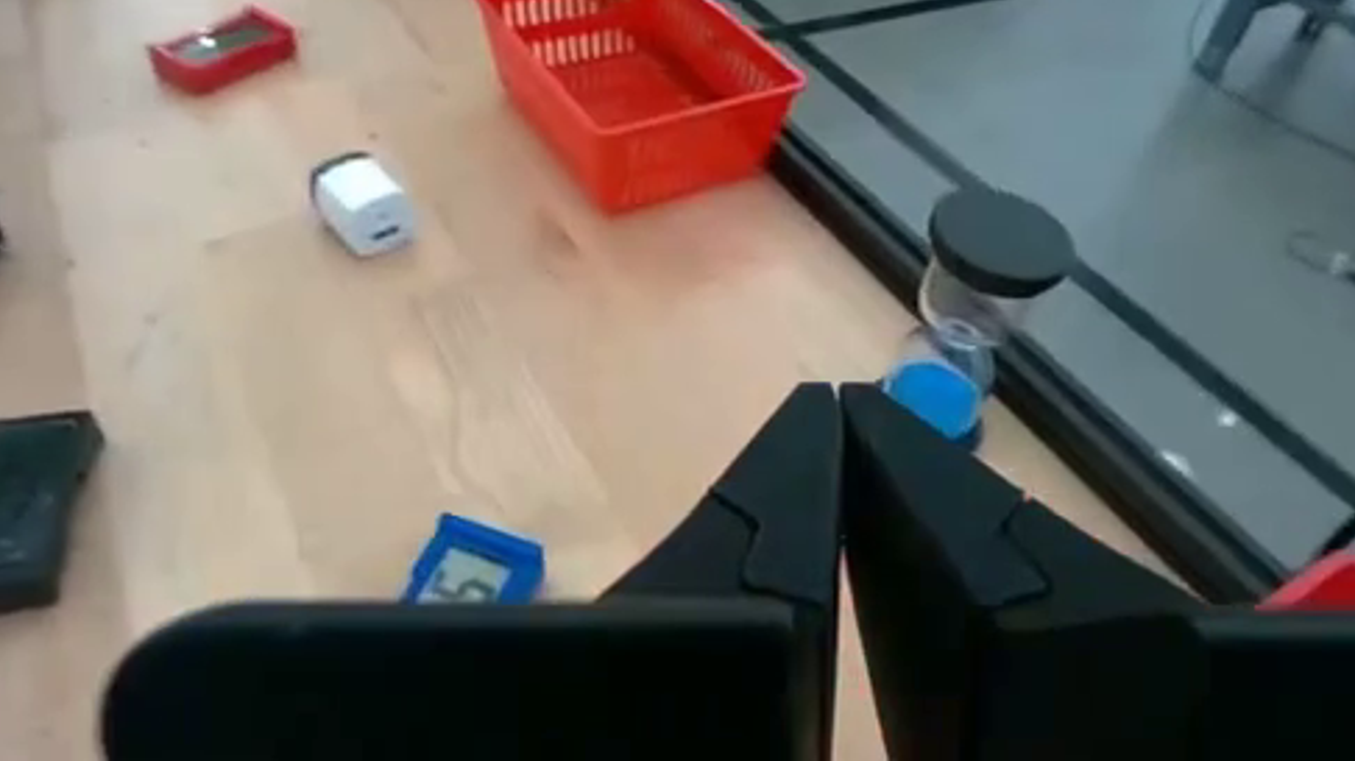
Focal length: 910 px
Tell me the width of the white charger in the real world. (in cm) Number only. 3.2
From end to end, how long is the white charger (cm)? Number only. 4.6
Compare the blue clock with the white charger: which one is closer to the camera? blue clock
